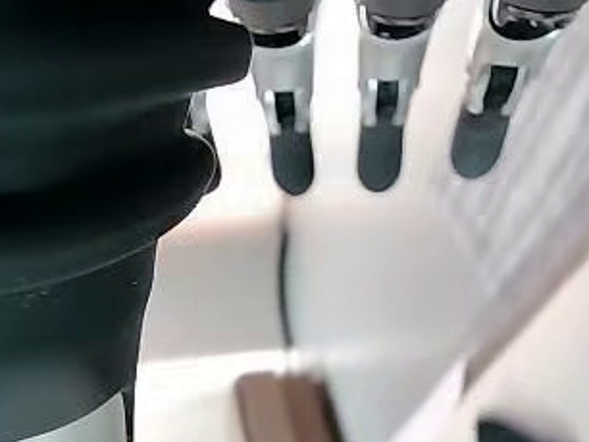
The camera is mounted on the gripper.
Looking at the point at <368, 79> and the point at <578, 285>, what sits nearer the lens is the point at <368, 79>.
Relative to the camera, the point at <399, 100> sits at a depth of 0.168 meters.
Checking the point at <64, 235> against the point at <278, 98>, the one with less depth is the point at <64, 235>.
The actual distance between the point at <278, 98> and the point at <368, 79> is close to 0.024 meters.
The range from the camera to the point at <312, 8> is 0.128 meters.
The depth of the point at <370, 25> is 0.141 meters.
